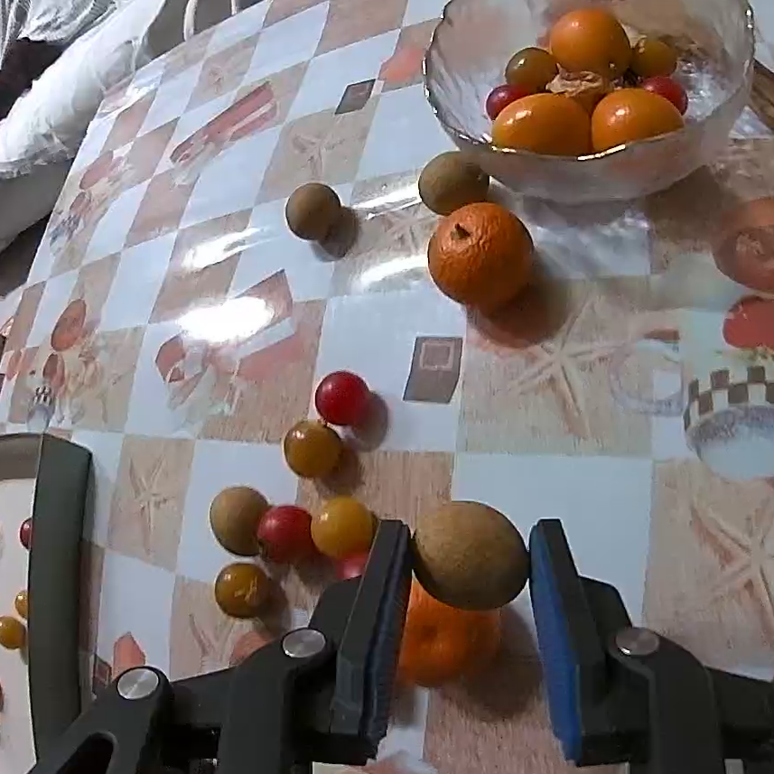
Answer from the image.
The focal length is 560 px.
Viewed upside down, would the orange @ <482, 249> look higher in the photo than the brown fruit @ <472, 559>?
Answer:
no
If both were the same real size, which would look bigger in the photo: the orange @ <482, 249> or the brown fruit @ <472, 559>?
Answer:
the brown fruit
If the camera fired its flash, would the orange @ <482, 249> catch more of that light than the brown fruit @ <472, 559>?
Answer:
no
